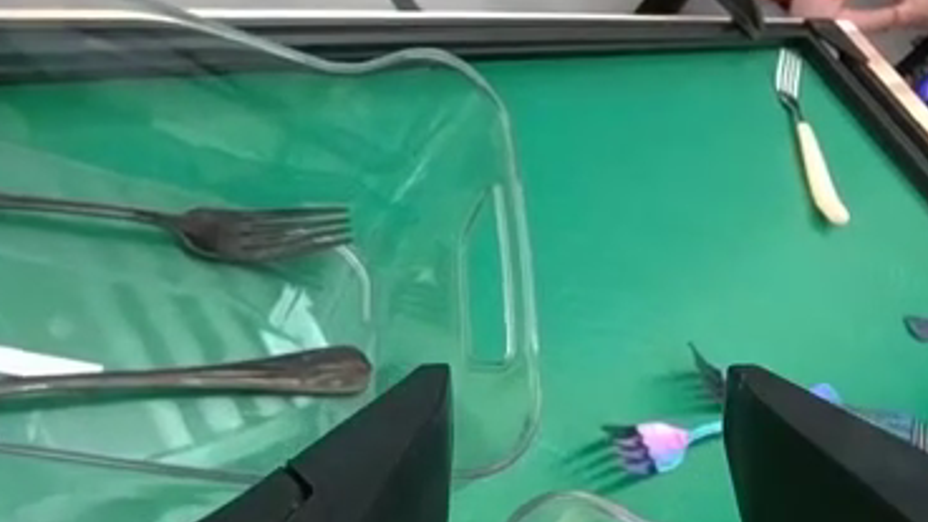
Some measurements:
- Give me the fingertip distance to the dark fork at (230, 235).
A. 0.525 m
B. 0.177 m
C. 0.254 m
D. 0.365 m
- C. 0.254 m
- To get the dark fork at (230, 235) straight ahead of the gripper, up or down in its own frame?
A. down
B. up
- A. down
